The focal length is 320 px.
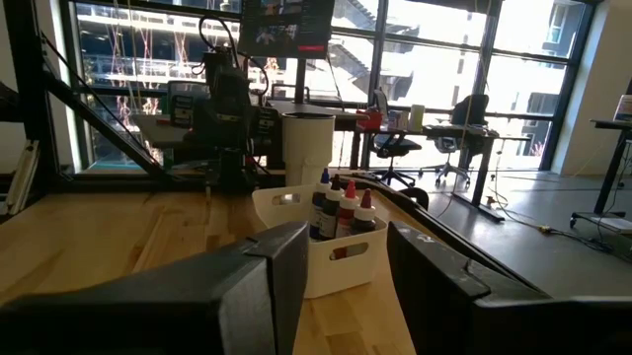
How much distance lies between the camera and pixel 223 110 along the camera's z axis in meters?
0.58

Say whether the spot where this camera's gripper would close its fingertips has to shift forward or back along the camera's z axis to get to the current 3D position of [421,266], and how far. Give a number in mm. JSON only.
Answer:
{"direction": "back", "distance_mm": 31}

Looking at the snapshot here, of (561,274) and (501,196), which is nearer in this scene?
(561,274)

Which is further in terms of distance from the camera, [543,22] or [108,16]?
[543,22]

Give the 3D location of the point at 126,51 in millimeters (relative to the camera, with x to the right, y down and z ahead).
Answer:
(-1781, -1157, 2895)

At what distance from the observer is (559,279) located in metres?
2.14

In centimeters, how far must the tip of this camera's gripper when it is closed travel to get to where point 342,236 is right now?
37.6

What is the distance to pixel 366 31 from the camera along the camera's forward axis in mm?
3414

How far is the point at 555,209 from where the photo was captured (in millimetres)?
3353

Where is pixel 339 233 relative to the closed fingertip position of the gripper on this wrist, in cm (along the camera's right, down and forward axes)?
(1.5, 6.4, 37.1)

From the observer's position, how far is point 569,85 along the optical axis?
168.05 inches

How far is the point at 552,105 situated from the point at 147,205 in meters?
5.20

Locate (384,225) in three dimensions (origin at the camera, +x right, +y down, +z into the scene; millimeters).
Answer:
(87, 65, 444)

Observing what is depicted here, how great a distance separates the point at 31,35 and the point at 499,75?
179.30 inches

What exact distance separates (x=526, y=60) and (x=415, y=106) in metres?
2.33

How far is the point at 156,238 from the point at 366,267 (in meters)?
0.34

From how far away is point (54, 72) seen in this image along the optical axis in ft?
1.97

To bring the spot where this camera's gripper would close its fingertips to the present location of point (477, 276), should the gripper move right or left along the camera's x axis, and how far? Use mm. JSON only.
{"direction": "right", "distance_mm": 22}

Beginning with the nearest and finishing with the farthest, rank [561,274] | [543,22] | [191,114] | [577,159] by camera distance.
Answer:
[191,114]
[561,274]
[543,22]
[577,159]

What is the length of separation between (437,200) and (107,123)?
10.883 feet

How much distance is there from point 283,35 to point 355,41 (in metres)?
2.42

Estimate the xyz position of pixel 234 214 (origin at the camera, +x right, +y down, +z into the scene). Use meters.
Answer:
(-0.170, 0.070, 0.622)

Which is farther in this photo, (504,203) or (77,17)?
(504,203)

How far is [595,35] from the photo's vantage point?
158.03 inches

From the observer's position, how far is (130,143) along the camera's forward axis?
0.66 meters

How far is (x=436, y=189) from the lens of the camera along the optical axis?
3.74 metres

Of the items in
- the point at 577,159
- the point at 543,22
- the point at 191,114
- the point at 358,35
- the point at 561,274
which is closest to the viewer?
the point at 191,114
